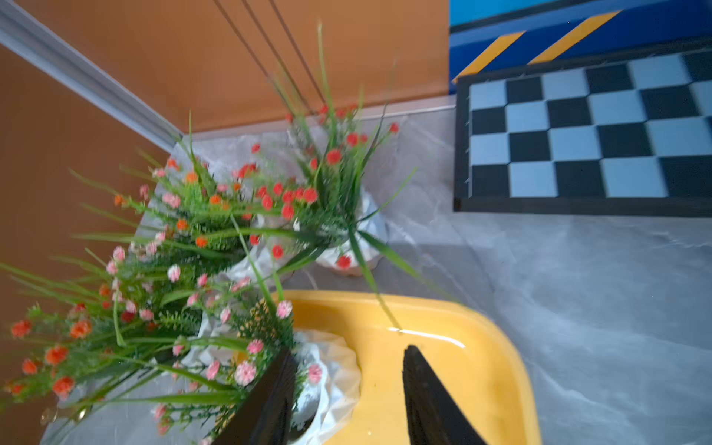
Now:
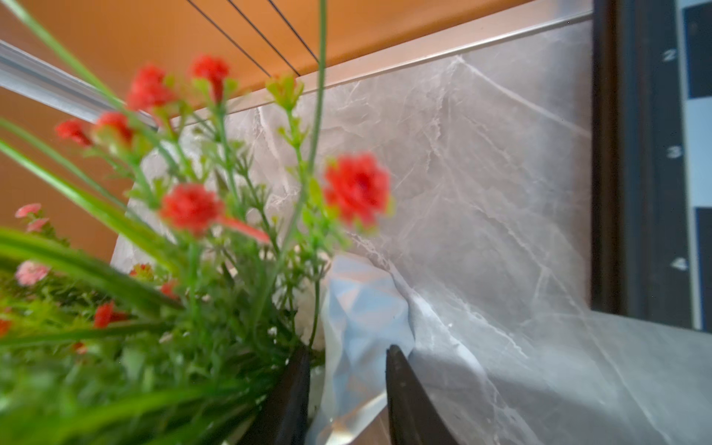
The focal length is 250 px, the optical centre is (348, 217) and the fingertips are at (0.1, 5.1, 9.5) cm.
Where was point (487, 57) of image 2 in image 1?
[418, 118]
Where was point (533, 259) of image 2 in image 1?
[434, 197]
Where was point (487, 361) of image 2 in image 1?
[417, 239]
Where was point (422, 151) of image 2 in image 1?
[389, 156]
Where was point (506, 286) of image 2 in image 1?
[424, 209]
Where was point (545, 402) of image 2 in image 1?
[437, 248]
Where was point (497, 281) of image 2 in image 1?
[421, 208]
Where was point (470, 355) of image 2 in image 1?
[410, 238]
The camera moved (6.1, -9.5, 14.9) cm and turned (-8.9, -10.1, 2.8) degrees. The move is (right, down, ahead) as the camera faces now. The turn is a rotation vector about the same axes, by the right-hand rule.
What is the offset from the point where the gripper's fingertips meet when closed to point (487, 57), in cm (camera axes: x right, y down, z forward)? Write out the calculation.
Match in image 1: (418, 118)
Lens distortion: small, but non-square pixels can throw off triangulation
Depth ~ 16.3 cm
Right of the camera ~ 9.1 cm
Down from the camera ~ -9.7 cm
From the fingertips = (right, down, depth) - fingertips = (9.1, -9.7, 16.3) - (0.1, 5.1, 9.5) = (9.0, -14.8, 6.8) cm
Is that point where the fingertips would close? no
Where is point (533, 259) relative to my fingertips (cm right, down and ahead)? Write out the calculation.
Match in image 1: (434, 197)
Lens distortion: small
Without the rotation = (434, 197) rotated by (8.9, 10.1, -2.8) degrees = (488, 148)
Parallax in y = 148 - 259 = -111 px
Pixels from centre = 148 - 217 = -69 px
Depth = (focal length * move down - pixels from centre * move ahead) / parallax = (250 * (-9.5) - (-69) * 14.9) / (-111) = (-2375 - (-1028.1)) / (-111) = -1346.9 / (-111) = 12.1 cm
Right of the camera ~ 9.0 cm
Down from the camera ~ 1.9 cm
From the fingertips = (right, down, depth) - fingertips = (9.0, 1.9, 12.1) - (0.1, 5.1, 9.5) = (8.9, -3.2, 2.6) cm
Is that point where the fingertips would close? no
